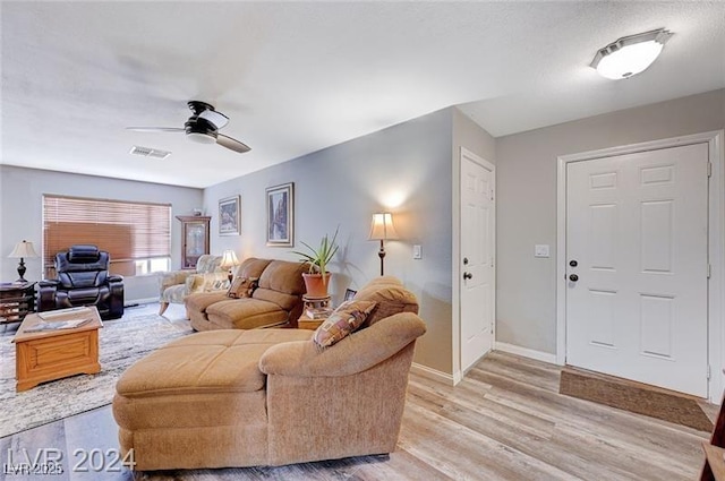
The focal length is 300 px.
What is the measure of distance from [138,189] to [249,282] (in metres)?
3.54

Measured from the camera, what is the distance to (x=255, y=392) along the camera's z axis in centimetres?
157

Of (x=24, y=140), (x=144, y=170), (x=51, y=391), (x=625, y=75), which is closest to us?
(x=625, y=75)

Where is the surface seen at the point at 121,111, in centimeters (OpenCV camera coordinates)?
(-211, -113, 263)

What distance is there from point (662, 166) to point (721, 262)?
0.82 metres

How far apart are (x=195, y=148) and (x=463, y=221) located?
129 inches

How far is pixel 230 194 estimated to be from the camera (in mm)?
5566

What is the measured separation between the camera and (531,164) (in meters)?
3.07

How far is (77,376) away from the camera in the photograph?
261cm

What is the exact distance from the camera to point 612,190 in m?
2.67

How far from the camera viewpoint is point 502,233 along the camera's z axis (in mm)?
3264

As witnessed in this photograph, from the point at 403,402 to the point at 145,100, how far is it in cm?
292

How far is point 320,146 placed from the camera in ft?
12.0

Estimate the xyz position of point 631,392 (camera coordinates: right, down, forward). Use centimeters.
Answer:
(215, 121, 239)

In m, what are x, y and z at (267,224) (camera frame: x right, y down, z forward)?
(-1.47, -0.25, 4.68)

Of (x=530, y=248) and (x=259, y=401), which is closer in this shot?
(x=259, y=401)

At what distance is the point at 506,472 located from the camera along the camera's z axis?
5.19ft

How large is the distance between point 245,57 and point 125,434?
222 cm

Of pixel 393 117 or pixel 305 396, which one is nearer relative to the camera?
pixel 305 396

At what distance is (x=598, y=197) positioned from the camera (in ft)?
8.96

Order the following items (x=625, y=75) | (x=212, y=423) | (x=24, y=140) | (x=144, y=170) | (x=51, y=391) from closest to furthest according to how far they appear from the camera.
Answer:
(x=212, y=423), (x=625, y=75), (x=51, y=391), (x=24, y=140), (x=144, y=170)

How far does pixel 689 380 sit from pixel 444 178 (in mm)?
2477
